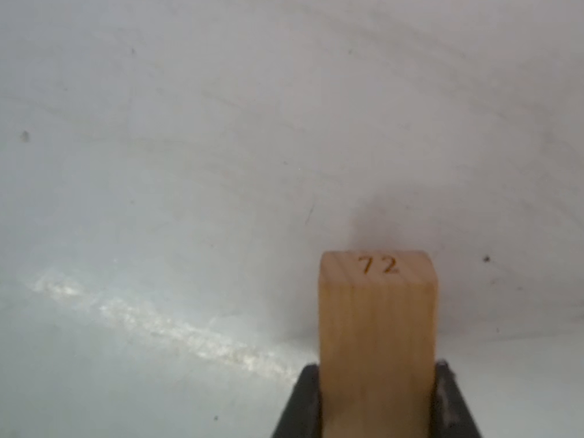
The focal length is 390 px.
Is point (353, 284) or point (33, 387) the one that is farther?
point (33, 387)

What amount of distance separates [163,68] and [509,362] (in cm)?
11.5

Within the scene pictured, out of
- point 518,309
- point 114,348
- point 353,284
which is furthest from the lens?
point 114,348

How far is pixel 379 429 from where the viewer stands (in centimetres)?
8.5

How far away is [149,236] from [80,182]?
0.78 inches

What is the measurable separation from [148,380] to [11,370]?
0.114 feet

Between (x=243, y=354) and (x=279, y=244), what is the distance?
3.1 centimetres

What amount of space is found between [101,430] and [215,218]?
66 millimetres

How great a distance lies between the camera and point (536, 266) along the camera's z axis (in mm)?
95

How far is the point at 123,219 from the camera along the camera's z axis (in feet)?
0.353

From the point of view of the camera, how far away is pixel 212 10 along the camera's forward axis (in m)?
0.089

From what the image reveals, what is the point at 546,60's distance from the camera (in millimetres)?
80

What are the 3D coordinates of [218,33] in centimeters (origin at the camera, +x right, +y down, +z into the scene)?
(-1.6, -4.1, 9.1)

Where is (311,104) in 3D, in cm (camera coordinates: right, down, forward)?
(0.5, -2.6, 9.2)

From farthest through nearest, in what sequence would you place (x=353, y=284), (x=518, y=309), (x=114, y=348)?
(x=114, y=348) → (x=518, y=309) → (x=353, y=284)

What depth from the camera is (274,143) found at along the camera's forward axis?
96 millimetres

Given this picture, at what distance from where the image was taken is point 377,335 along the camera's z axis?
0.263 ft

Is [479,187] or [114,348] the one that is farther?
[114,348]

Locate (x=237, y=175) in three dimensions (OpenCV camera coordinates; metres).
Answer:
(-0.012, -0.011, 0.100)

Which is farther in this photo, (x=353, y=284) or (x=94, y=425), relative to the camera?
(x=94, y=425)

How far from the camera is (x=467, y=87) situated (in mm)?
85

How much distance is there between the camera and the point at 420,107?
0.288 ft

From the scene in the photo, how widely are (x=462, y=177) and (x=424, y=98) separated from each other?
0.021m
